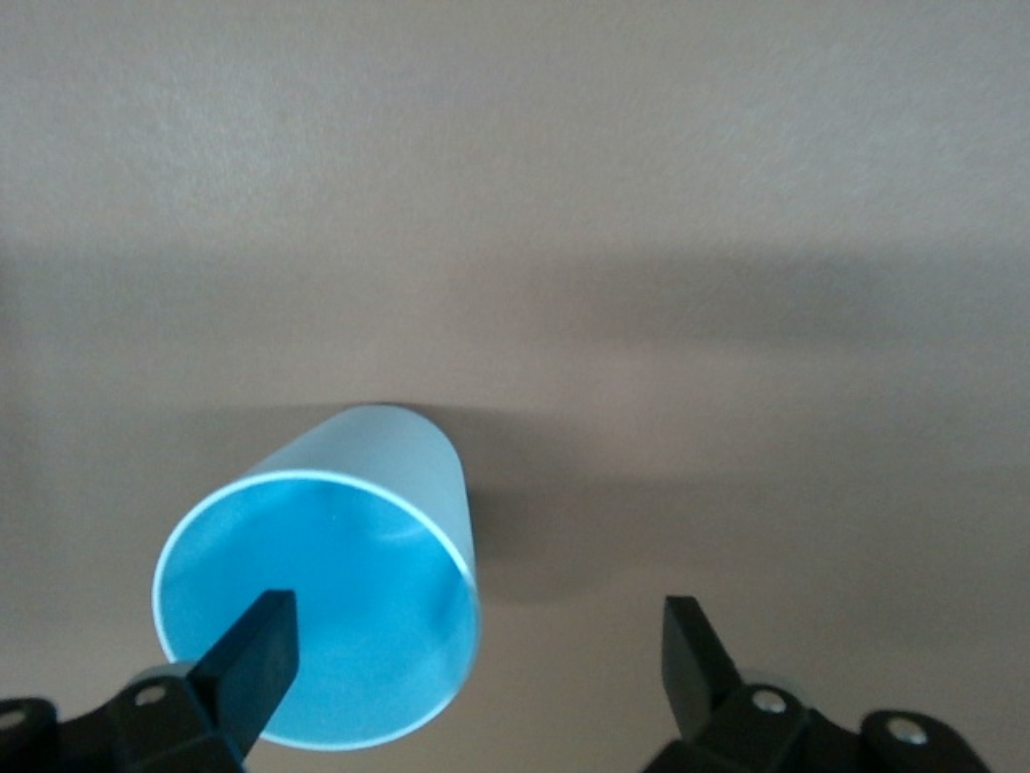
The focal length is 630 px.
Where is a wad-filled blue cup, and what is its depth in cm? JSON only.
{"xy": [351, 519], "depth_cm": 22.8}
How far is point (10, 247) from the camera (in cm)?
20.2
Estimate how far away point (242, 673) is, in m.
0.123
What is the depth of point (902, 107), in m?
0.192
